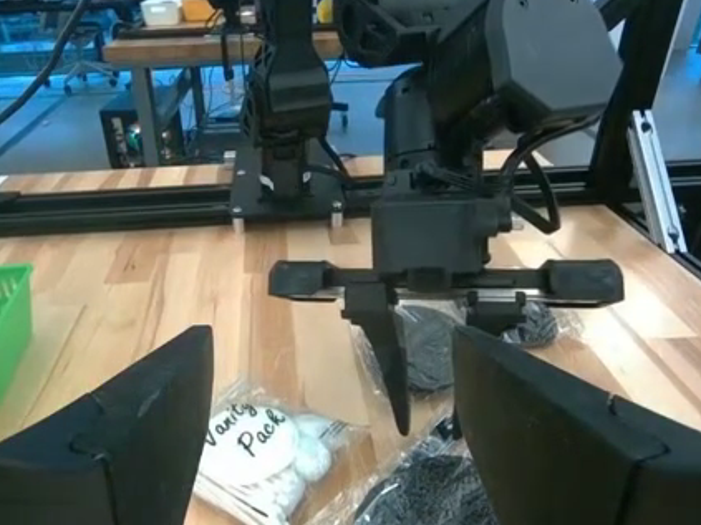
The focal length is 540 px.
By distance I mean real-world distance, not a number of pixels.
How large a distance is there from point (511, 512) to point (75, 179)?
740mm

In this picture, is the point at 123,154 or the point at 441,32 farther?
the point at 123,154

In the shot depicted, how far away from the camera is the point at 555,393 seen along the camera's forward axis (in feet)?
0.26

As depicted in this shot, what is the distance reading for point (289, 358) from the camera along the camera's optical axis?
1.324 ft

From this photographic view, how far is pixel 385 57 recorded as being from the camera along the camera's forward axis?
30.0cm

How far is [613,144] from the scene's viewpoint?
1.974ft

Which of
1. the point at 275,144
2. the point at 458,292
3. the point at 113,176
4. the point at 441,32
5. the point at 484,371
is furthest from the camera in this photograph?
the point at 113,176

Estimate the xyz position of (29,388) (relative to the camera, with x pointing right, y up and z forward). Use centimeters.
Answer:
(-23.2, -9.1, 36.4)

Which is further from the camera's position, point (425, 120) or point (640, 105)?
point (640, 105)

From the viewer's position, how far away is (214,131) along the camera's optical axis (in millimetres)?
2792

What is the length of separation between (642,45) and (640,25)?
19 mm

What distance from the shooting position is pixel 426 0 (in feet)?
1.01

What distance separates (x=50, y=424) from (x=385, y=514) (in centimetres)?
24.0

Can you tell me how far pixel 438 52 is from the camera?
0.28 meters

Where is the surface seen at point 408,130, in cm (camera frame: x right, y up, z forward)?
(3.2, 7.6, 31.1)

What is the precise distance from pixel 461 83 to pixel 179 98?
2421mm

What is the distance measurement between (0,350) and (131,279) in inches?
6.04

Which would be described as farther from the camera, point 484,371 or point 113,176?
point 113,176

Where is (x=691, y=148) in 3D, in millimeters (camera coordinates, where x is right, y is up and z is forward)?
(1803, 610, 3031)

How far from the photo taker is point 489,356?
3.66 inches

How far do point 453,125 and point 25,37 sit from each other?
4.82m

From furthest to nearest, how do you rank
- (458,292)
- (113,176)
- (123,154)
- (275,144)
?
1. (123,154)
2. (113,176)
3. (275,144)
4. (458,292)

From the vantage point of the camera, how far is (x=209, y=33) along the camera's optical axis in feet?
5.77
